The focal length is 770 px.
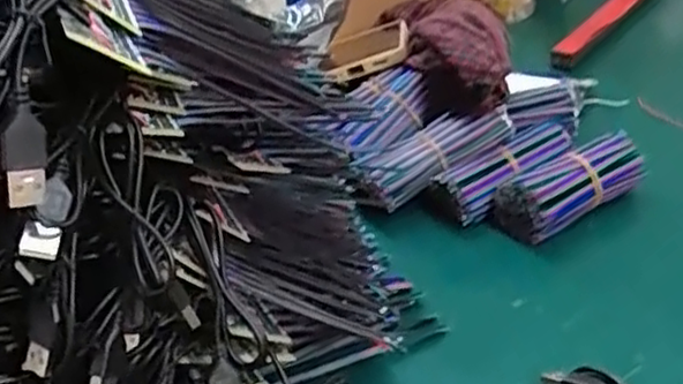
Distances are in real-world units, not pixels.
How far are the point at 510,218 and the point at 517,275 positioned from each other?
0.139 ft

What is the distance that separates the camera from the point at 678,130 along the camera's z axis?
2.006ft

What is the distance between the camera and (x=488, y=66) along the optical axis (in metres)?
0.500

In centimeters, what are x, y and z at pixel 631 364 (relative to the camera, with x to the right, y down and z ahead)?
(14.9, 8.9, 39.6)

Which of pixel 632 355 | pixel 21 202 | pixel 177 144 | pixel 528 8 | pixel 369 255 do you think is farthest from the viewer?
pixel 528 8

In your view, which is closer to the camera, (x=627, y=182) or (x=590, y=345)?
(x=590, y=345)

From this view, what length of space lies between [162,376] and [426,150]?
0.247 m

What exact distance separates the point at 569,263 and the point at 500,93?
118 millimetres

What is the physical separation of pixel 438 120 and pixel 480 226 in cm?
7.7

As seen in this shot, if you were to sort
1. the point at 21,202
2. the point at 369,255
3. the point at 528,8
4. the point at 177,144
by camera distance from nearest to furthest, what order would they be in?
the point at 21,202 < the point at 177,144 < the point at 369,255 < the point at 528,8

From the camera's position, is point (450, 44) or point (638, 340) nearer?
point (638, 340)

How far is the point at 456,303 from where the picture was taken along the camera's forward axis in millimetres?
444

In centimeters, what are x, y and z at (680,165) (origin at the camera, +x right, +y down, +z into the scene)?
(25.3, -2.0, 57.9)

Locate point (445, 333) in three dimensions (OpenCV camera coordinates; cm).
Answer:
(5.7, 7.8, 42.3)

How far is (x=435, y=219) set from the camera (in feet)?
1.677

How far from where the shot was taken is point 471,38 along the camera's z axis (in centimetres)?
52.0

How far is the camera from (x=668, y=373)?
39.2 cm

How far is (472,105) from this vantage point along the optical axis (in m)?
0.501

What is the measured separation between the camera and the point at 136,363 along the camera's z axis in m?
0.332

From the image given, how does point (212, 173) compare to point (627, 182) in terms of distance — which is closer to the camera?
point (212, 173)

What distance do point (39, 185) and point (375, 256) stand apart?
25.2 cm

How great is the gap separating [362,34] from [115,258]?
1.459ft

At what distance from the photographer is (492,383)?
0.393 metres
